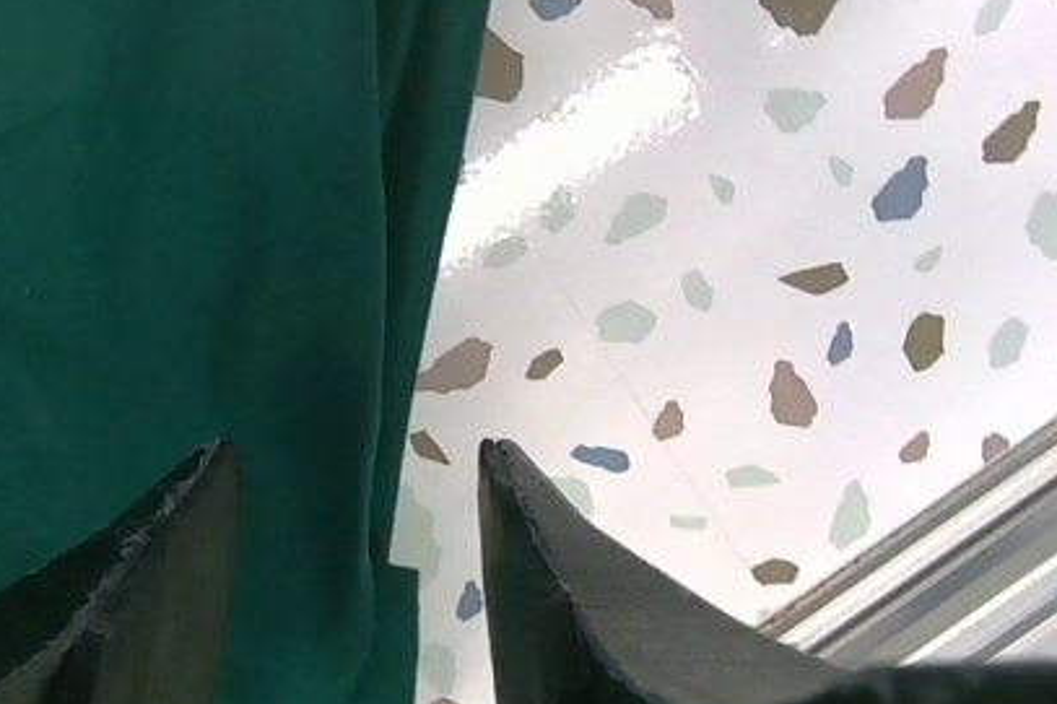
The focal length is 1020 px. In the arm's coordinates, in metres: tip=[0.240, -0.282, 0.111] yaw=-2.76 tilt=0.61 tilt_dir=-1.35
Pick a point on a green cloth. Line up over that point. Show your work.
Green cloth: pixel (27, 3)
Where the gripper would land: (348, 384)
Error right in the picture ≈ -0.051 m
Error up in the picture ≈ 0.064 m
Picture right, in the arm's axes = (cos(yaw), sin(yaw)) = (cos(-2.76), sin(-2.76)) = (-0.928, -0.372)
Picture up, in the arm's axes = (-sin(yaw), cos(yaw)) = (0.372, -0.928)
Move = error right × picture right + error up × picture up = -0.051 × (-0.928, -0.372) + 0.064 × (0.372, -0.928) = (0.071, -0.040) m
Target = tip + move = (0.240, -0.282) + (0.071, -0.040) = (0.311, -0.322) m
Distance to move = √(0.071² + (-0.040)²) = 0.081 m
Lined up before the move (within 0.02 m)? 0.081 ≥ 0.02, so no
